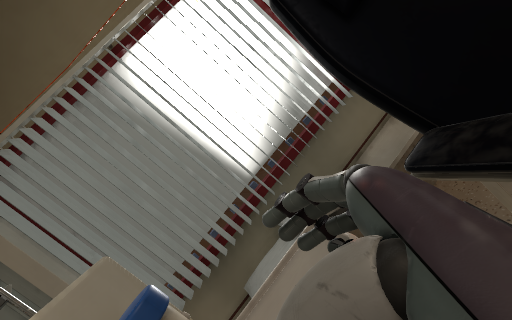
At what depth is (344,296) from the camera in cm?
7.5

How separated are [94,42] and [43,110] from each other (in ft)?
1.69

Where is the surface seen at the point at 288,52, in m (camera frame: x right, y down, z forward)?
(0.219, -0.726, 1.858)

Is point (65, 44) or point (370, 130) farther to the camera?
point (370, 130)

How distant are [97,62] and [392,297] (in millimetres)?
2035

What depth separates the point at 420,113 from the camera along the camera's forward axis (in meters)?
0.75

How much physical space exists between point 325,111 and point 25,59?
1903 mm

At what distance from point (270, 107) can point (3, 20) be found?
1.68 metres

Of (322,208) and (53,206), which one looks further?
(53,206)

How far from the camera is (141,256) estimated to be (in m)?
1.59

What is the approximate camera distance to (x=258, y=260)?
1.85 meters

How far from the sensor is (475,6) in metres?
0.81

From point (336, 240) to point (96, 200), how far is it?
66.34 inches

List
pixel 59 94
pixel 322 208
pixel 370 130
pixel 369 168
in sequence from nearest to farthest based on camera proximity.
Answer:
pixel 369 168 < pixel 322 208 < pixel 59 94 < pixel 370 130

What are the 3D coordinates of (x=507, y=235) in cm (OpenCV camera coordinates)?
(5.7, 1.7, 6.2)

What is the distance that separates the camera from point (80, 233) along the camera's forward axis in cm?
150.9

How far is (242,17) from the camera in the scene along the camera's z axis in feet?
6.37

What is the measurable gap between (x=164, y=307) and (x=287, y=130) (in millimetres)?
1778

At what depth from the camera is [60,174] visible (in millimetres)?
1532

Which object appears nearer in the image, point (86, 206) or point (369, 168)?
point (369, 168)

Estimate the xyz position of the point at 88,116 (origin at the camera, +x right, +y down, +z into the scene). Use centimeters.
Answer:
(-104.1, -27.0, 171.1)

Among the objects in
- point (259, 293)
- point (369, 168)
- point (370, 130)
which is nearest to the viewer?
point (369, 168)

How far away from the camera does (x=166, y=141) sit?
1795 mm
